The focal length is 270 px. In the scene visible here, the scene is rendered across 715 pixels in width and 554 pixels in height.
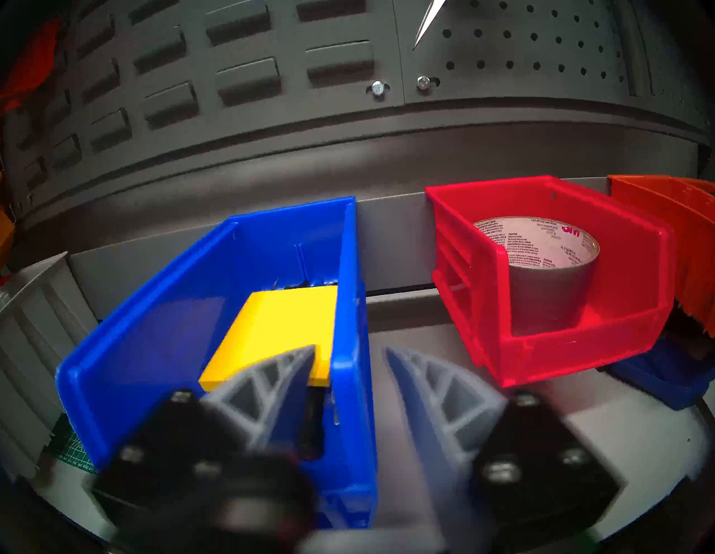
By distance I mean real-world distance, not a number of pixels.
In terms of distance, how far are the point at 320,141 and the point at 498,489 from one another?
0.238m

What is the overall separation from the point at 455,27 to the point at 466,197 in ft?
0.439

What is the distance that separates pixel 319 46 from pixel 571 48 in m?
0.215

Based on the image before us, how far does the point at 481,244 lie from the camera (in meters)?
0.118

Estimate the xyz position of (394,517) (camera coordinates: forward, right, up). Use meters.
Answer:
(0.148, 0.026, -0.152)

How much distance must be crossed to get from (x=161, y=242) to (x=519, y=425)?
10.83 inches

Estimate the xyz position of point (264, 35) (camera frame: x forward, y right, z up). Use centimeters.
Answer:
(17.8, -6.7, 18.3)

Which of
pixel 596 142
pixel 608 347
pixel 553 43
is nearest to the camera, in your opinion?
pixel 608 347

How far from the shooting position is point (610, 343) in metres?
0.107

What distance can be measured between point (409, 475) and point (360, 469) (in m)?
0.138

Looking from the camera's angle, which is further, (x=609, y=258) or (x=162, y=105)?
(x=162, y=105)

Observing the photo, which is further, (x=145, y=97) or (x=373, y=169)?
(x=373, y=169)

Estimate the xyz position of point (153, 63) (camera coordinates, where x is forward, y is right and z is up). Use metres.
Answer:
(0.181, -0.168, 0.178)

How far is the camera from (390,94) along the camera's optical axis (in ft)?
0.657

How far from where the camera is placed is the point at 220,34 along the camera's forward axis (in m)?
0.175

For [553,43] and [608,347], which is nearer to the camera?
[608,347]

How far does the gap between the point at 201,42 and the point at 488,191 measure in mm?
256

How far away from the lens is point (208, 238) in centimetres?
18.4

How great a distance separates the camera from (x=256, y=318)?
17.5 cm

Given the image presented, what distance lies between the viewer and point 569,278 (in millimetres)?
123

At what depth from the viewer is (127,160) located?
0.722 ft

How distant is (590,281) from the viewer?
133 mm

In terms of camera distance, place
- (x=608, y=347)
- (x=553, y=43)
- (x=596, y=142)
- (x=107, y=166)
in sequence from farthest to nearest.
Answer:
(x=596, y=142)
(x=107, y=166)
(x=553, y=43)
(x=608, y=347)
